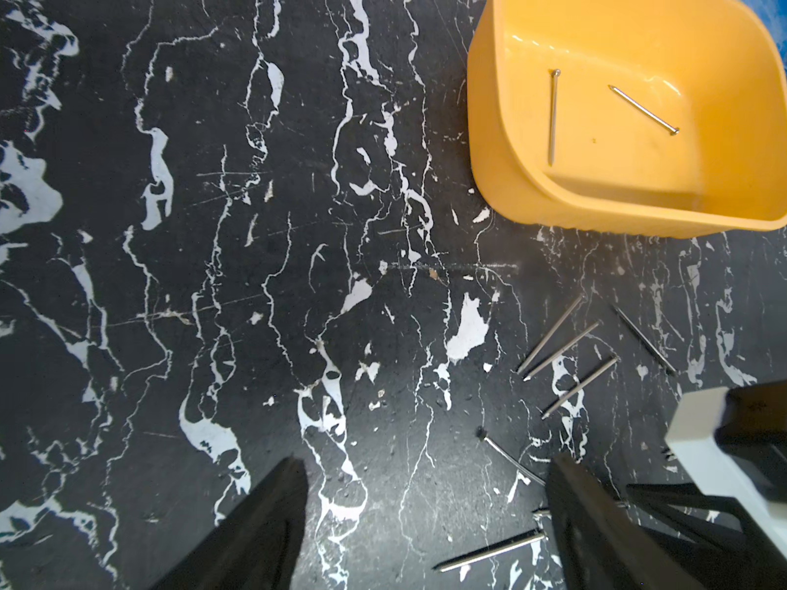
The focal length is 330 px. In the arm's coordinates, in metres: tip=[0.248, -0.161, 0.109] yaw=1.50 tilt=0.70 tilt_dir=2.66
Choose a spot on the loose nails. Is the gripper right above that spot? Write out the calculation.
Loose nails: at (564, 350)
Where the gripper would land: (374, 412)
Error right in the picture ≈ 0.129 m
Error up in the picture ≈ 0.031 m
Picture right, in the arm's axes = (cos(yaw), sin(yaw)) = (cos(1.50), sin(1.50)) = (0.071, 0.997)
Picture up, in the arm's axes = (-sin(yaw), cos(yaw)) = (-0.997, 0.071)
Move = error right × picture right + error up × picture up = 0.129 × (0.071, 0.997) + 0.031 × (-0.997, 0.071) = (-0.022, 0.131) m
New position = tip + move = (0.248, -0.161) + (-0.022, 0.131) = (0.226, -0.030) m
Length of the move = √((-0.022)² + 0.131²) = 0.133 m
Lined up (within 0.02 m)? 0.133 ≥ 0.02, so no
